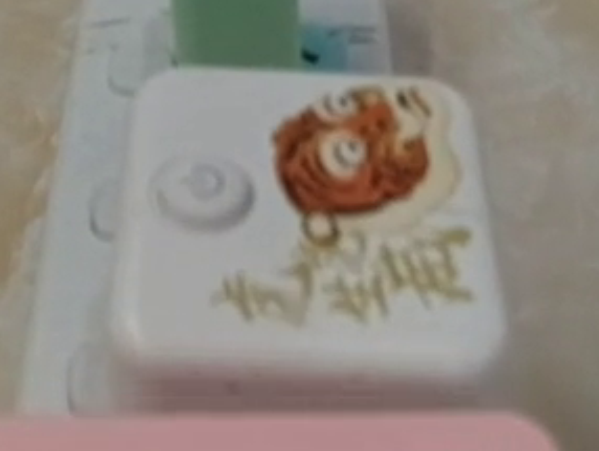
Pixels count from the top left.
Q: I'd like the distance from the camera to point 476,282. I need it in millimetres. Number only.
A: 147
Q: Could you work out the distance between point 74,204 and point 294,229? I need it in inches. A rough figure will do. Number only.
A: 3
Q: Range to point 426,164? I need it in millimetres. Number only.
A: 160
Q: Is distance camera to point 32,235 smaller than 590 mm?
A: yes
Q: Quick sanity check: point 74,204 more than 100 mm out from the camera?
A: yes
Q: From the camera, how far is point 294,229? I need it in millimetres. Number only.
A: 150
